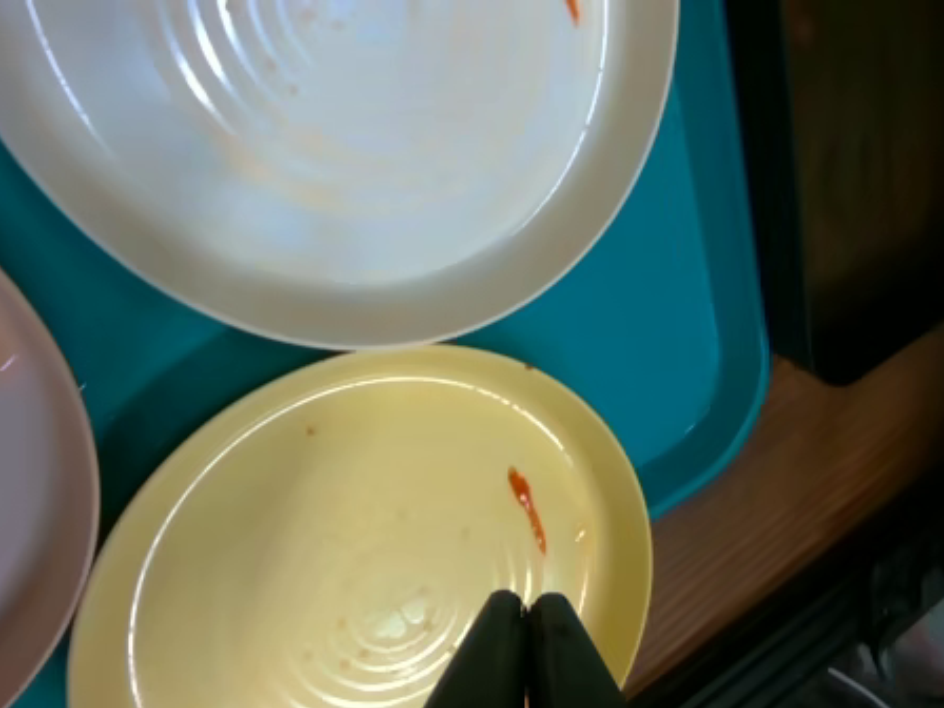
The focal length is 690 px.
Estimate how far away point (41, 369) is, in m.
0.163
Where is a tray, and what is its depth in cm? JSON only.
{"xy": [915, 97], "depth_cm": 29.8}
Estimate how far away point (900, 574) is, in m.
0.378
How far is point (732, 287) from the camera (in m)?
0.265
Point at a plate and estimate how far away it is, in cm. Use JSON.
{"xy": [321, 538], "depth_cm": 21.4}
